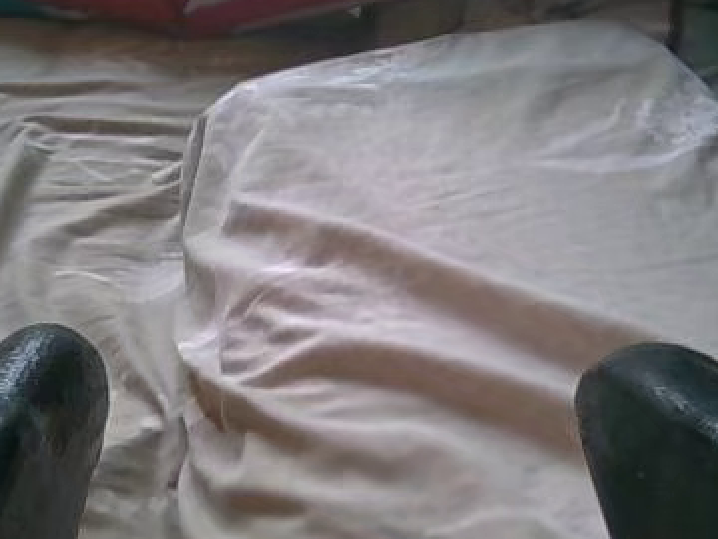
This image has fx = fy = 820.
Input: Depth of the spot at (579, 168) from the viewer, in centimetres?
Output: The spot at (579, 168) sits about 52.1 centimetres away.
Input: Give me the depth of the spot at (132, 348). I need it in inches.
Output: 21.0 inches.
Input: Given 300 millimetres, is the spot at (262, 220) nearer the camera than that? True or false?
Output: false
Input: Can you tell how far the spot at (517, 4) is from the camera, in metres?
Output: 0.805 metres from the camera.
